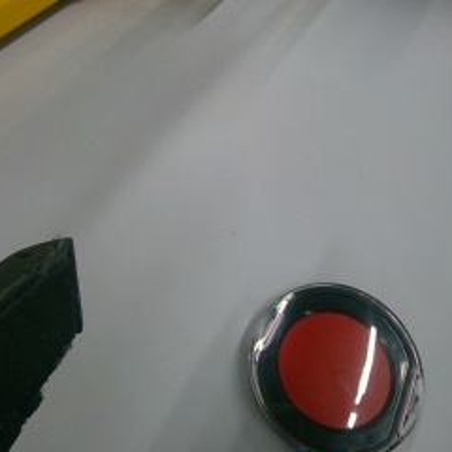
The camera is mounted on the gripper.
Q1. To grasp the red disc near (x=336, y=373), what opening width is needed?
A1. Close to 4.0 cm.

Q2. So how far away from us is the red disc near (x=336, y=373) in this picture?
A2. It's about 14.3 cm away.

